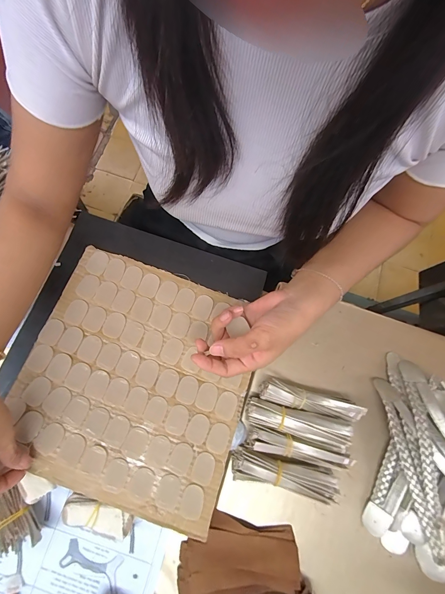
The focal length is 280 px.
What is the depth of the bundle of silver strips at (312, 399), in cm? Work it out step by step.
Opposite edges: (259, 386), (364, 415)
Real span ≈ 14.5 cm
Span in pixels = √((364 − 259)² + (415 − 386)²) = 109 px
Distance = focal length × real span / span in pixels = 280 × 14.5 / 109 = 37.2 cm
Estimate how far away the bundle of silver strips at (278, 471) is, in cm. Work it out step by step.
Opposite edges: (230, 459), (338, 489)
Real span ≈ 14.0 cm
Span in pixels = √((338 − 230)² + (489 − 459)²) = 112 px
Distance = focal length × real span / span in pixels = 280 × 14.0 / 112 = 35.0 cm
